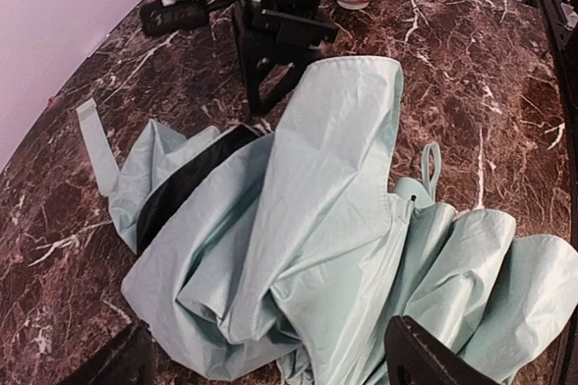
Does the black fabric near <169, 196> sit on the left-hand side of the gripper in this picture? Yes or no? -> yes
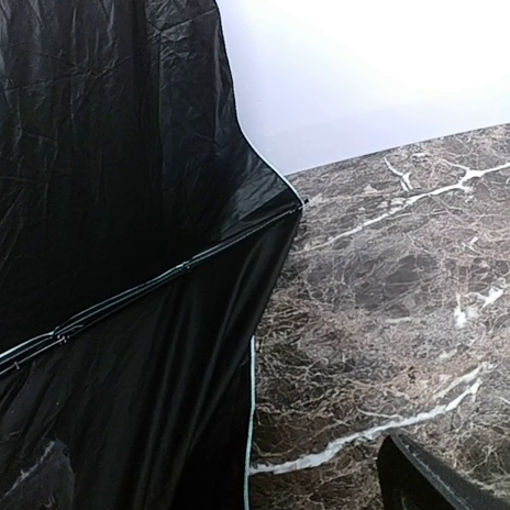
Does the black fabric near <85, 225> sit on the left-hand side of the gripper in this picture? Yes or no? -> yes
